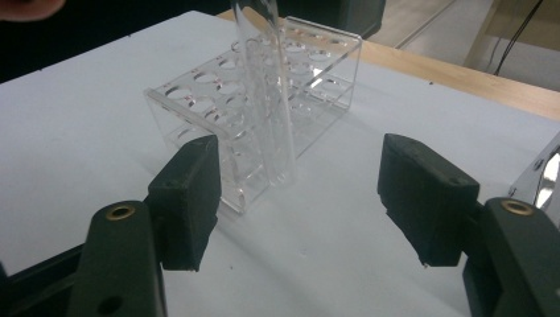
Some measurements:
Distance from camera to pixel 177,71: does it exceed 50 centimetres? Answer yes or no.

no

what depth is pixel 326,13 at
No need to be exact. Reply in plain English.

Along the camera's viewing axis, pixel 326,13 is 132 centimetres out.

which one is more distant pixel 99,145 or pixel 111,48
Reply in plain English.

Between pixel 99,145 and pixel 111,48, the one lying at greater depth is pixel 111,48.

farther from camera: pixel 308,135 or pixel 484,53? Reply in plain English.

Comparing pixel 308,135 with pixel 484,53, the object at greater depth is pixel 484,53.

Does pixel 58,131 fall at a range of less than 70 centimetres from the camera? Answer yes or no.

yes

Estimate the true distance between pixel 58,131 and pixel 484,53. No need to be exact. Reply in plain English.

The segment joining pixel 58,131 and pixel 484,53 has a length of 156 centimetres.

